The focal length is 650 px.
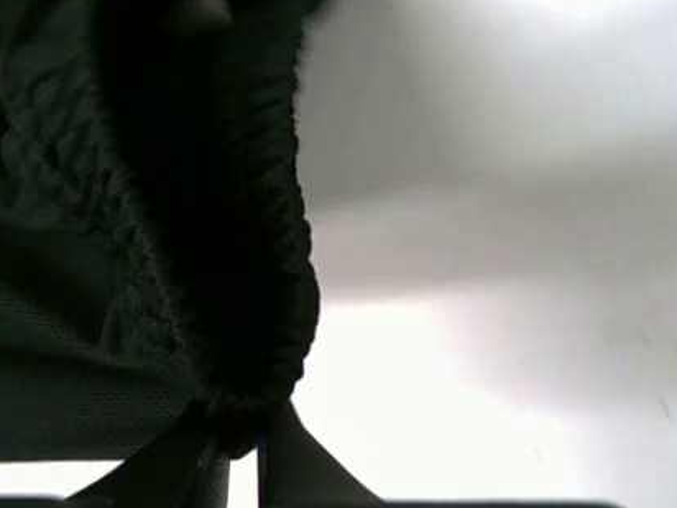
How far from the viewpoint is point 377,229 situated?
0.249 m

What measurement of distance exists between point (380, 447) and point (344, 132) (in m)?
0.155

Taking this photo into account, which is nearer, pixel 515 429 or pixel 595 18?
pixel 595 18

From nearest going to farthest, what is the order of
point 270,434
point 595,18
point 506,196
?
point 270,434, point 595,18, point 506,196

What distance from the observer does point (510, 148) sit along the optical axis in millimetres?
219

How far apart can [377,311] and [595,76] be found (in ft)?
0.383

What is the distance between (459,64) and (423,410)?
0.148 metres

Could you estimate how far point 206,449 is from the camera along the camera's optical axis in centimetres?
9.3

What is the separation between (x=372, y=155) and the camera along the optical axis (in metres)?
0.235

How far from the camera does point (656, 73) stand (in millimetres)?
196

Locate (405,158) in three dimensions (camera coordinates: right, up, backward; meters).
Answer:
(0.023, 0.033, -0.231)

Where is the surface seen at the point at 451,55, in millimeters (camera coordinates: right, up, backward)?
(34, 61, -210)

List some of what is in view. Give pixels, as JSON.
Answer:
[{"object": "gathered waistband", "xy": [225, 232]}]

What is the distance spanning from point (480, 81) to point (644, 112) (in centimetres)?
4.8

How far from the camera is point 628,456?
0.861ft

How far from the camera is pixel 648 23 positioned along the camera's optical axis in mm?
191

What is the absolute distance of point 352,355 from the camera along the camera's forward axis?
283mm
